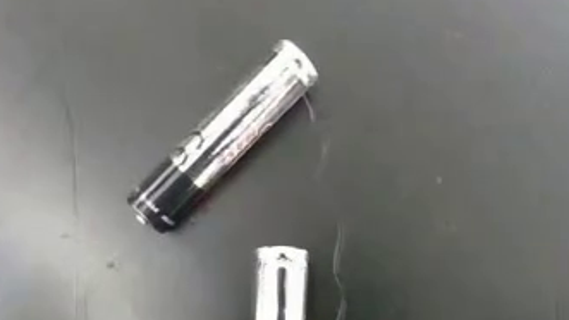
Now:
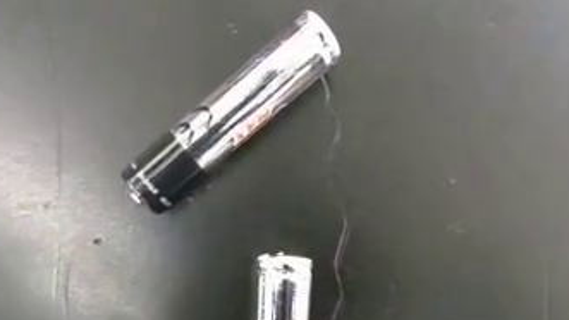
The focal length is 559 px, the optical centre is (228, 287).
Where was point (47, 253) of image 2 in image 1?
[67, 280]
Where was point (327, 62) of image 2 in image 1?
[305, 83]
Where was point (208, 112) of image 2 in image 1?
[200, 136]
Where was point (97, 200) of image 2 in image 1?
[110, 228]
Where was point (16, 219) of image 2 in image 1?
[39, 250]
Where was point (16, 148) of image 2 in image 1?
[37, 188]
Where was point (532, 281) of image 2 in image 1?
[534, 272]
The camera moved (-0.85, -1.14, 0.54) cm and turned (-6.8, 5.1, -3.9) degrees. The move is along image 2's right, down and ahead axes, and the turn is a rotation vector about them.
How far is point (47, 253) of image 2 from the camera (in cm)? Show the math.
Same point in image 1: (67, 280)
Lens distortion: small
With the camera's turn undone = (67, 280) rotated by (6.8, -5.1, 3.9) degrees = (13, 199)
Disparity in y = 199 − 253 = -54 px
Pixels from centre = 199 − 287 = -88 px
Depth = (focal length × move down − pixels from centre × move ahead) ÷ disparity = (559 × (-1.14) − (-88) × 0.54) ÷ (-54) = (-637.26 − (-47.52)) ÷ (-54) = -589.74 ÷ (-54) = 10.9 cm
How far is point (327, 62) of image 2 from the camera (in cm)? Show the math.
Same point in image 1: (305, 83)
Lens distortion: small
With the camera's turn undone = (305, 83) rotated by (6.8, -5.1, 3.9) degrees = (274, 11)
Disparity in x = 274 − 327 = -53 px
Pixels from centre = 274 − 228 = 46 px
Depth = (focal length × move right − pixels from centre × move ahead) ÷ disparity = (559 × (-0.85) − 46 × 0.54) ÷ (-53) = (-475.15 − 24.84) ÷ (-53) = -499.99 ÷ (-53) = 9.4 cm
